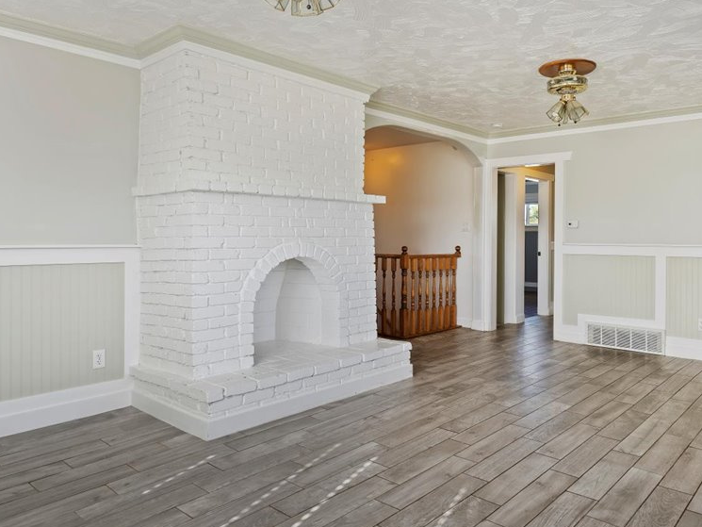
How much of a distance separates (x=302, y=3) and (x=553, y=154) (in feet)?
14.6

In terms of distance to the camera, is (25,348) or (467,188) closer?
(25,348)

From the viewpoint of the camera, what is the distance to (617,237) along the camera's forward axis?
17.4 ft

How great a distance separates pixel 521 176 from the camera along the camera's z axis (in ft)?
22.5

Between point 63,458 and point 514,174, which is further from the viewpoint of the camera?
point 514,174

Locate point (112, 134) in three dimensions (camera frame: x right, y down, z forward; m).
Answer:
(-1.62, -0.90, 3.82)

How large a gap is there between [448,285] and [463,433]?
3590 millimetres

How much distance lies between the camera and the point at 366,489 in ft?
8.38

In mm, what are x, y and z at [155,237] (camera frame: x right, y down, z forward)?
(-1314, -193, 3800)

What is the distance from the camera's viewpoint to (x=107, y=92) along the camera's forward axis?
12.4 ft

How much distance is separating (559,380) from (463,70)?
265cm

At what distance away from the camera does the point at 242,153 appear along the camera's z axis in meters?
3.72

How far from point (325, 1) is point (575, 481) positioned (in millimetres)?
2518

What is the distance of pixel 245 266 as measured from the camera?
147 inches

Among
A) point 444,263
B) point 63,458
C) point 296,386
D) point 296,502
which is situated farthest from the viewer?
point 444,263

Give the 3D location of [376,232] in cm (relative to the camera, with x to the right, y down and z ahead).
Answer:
(44, -50, 819)

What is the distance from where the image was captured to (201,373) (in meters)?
3.53

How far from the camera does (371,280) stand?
4538 millimetres

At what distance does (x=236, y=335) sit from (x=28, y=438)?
129 centimetres

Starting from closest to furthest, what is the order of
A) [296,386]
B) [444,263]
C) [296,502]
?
1. [296,502]
2. [296,386]
3. [444,263]

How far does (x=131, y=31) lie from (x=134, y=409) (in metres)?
2.52

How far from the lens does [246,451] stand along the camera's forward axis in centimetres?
310

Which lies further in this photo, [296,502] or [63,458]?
[63,458]
